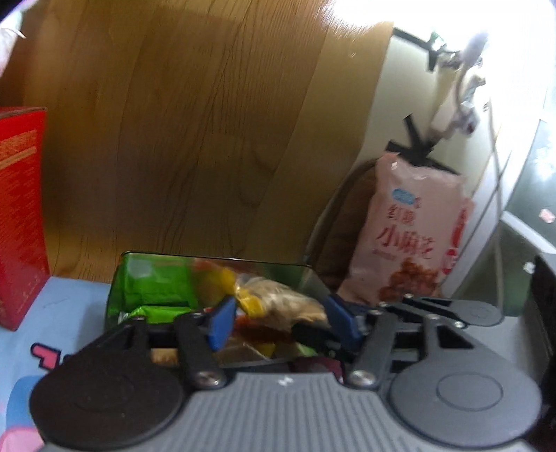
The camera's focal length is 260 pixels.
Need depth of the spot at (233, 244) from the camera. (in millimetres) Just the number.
345

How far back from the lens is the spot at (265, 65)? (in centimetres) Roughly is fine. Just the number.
23

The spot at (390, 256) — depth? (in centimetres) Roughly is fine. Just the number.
33

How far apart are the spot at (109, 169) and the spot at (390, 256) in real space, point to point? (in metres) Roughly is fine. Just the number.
0.37

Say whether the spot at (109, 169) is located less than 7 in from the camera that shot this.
No

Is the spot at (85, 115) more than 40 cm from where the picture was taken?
No

